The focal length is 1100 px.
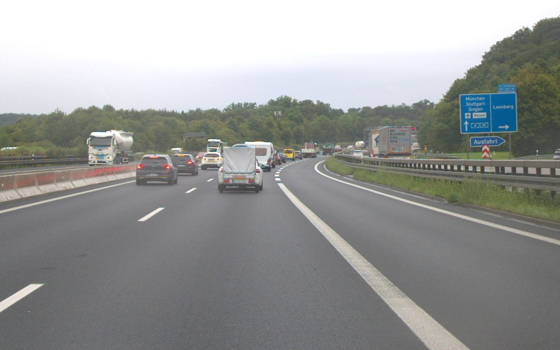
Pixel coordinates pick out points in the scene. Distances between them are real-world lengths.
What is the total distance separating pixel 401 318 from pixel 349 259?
5.74 metres

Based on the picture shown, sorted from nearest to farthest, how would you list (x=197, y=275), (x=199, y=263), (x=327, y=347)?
1. (x=327, y=347)
2. (x=197, y=275)
3. (x=199, y=263)

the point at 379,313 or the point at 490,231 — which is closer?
the point at 379,313

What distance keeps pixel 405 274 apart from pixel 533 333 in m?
4.66

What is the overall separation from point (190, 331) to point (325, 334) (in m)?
1.15

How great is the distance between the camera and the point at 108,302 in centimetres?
1131

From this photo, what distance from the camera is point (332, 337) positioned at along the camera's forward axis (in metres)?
9.11

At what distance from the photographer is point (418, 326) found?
32.4 feet

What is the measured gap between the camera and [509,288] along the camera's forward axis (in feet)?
41.5

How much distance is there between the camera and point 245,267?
14614mm

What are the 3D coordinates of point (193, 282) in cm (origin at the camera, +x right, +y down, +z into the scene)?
(-101, 125, 1284)

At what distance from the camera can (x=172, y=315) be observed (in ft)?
33.8

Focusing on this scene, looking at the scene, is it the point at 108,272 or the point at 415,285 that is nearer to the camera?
the point at 415,285

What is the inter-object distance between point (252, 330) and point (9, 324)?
7.17ft

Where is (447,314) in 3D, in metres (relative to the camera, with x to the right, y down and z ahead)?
(1.60, 1.32, 10.55)

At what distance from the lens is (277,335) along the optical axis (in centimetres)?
932

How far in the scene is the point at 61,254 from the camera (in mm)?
16612

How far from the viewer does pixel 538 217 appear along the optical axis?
84.6 ft

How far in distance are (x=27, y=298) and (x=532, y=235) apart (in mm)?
11770

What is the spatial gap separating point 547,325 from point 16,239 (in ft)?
38.2

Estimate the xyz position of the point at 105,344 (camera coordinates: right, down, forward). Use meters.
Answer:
(-1.39, 1.34, 8.79)

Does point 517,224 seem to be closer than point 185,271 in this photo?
No

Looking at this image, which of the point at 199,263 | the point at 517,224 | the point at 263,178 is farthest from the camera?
the point at 263,178
